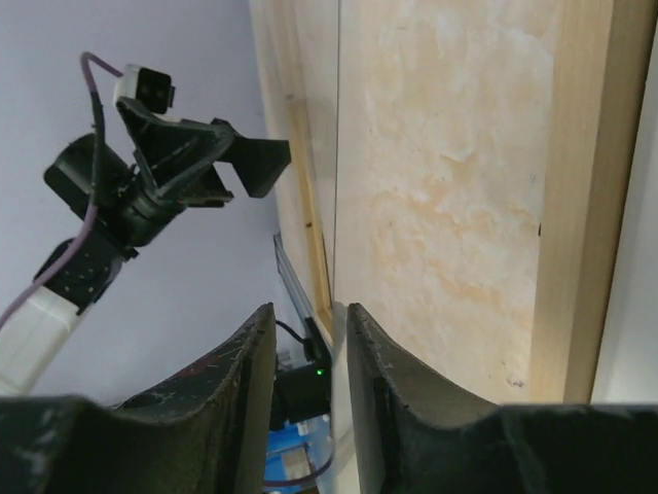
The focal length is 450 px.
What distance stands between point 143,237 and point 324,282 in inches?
7.60

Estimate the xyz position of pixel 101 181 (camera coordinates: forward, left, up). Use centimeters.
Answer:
(42.5, 22.1, 6.3)

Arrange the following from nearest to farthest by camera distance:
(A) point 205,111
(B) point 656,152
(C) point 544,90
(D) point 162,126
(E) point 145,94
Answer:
(B) point 656,152, (C) point 544,90, (D) point 162,126, (E) point 145,94, (A) point 205,111

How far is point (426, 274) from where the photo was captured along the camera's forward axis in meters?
0.239

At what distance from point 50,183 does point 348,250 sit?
31.0cm

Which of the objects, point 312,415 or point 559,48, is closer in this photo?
point 559,48

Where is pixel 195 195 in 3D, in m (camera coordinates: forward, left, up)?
(0.401, 0.121, 0.047)

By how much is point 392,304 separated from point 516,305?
0.134m

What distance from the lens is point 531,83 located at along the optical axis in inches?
5.43

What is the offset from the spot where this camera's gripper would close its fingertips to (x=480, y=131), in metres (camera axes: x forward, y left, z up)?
(0.019, -0.063, 0.065)

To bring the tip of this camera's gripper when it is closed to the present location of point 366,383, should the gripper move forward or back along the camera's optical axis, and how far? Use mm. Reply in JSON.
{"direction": "back", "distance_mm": 61}

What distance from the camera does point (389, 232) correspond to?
0.277 m

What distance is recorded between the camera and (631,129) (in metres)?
0.107

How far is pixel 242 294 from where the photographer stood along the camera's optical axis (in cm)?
81.1

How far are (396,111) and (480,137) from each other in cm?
7.2

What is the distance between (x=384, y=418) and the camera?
0.218ft

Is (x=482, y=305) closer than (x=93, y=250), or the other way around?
(x=482, y=305)

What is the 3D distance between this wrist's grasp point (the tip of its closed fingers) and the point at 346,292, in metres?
0.256

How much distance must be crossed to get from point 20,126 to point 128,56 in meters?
0.166

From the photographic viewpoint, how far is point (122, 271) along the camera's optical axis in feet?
2.341

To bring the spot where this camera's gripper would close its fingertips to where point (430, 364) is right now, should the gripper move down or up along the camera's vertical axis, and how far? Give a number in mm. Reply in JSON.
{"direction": "down", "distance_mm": 47}

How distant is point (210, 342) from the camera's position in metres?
0.836

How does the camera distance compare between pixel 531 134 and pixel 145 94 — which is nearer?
pixel 531 134

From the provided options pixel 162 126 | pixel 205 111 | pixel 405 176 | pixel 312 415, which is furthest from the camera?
pixel 205 111

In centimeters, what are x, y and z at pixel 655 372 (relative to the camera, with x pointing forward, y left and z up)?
(11.6, -8.6, -3.3)

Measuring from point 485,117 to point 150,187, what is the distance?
0.954 ft

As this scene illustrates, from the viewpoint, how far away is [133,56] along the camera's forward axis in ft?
1.866
